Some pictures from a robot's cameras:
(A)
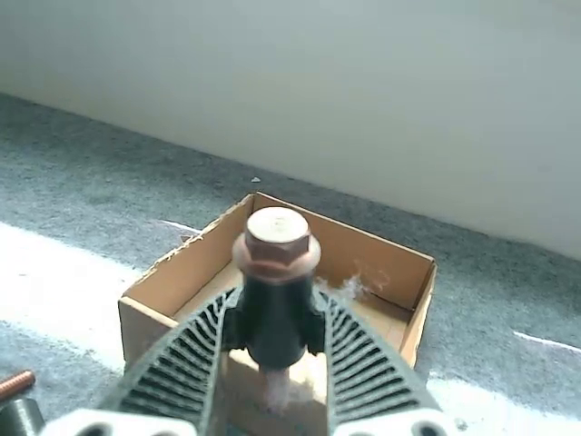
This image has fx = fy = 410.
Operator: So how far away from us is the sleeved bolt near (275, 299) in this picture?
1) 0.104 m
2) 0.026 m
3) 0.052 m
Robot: 1
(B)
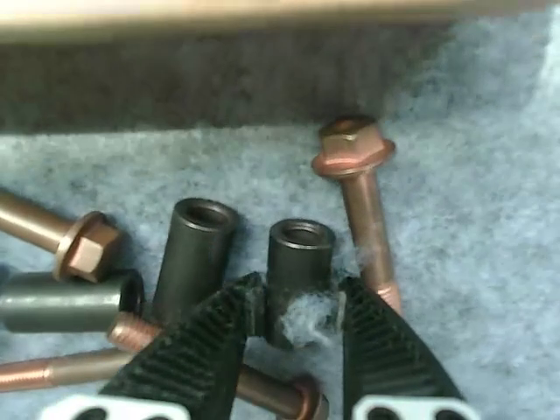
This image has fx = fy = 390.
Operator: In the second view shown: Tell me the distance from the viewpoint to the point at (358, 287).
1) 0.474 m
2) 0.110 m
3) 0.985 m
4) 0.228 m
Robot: 2
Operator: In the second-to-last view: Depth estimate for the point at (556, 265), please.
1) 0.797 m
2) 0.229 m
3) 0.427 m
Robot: 3
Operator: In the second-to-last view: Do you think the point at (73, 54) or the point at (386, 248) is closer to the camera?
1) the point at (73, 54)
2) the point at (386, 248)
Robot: 2
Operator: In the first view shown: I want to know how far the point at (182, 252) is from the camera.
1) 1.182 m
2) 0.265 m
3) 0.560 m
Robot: 2
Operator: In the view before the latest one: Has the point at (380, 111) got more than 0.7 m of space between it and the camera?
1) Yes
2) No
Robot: 2
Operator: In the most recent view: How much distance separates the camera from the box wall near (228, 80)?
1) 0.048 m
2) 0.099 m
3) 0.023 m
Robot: 2
